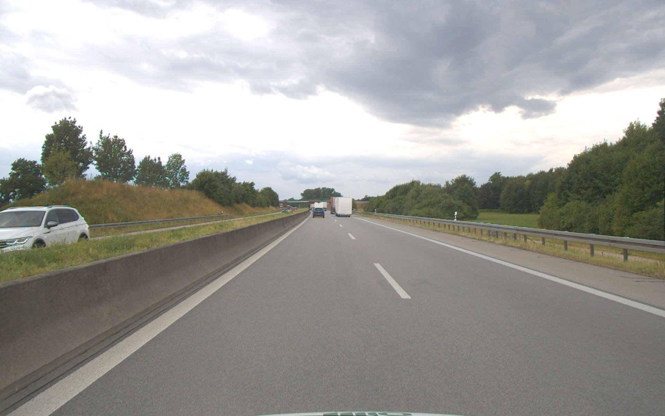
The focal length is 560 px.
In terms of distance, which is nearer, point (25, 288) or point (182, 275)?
point (25, 288)

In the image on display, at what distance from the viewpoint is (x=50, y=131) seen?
61.8 meters

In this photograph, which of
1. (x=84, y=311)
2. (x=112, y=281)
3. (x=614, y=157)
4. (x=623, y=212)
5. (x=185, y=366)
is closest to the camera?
(x=185, y=366)

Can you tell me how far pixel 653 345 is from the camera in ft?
20.8

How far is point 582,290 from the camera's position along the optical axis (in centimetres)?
1050

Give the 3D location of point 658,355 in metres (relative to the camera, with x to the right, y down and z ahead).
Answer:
(3.38, 1.51, 5.90)

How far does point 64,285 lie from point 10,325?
3.66 ft

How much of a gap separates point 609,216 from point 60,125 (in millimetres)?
62809

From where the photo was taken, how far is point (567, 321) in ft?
24.9

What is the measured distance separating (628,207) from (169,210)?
182 ft

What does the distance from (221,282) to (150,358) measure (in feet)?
18.9

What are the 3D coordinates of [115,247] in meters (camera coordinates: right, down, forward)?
(-3.70, 0.68, 9.32)

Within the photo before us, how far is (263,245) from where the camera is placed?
22.0 meters

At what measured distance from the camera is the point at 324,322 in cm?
750

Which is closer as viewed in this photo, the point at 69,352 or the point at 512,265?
the point at 69,352

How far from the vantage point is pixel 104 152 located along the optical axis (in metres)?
63.0

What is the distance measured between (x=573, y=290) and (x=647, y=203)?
1944 inches

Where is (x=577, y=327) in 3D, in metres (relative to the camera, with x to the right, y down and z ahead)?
(3.11, 1.51, 7.25)

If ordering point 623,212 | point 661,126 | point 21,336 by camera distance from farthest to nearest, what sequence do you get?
point 661,126
point 623,212
point 21,336

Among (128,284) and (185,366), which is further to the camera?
(128,284)

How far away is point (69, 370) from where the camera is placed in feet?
17.2

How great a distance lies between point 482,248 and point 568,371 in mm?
16130

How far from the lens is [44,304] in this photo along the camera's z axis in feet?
17.9
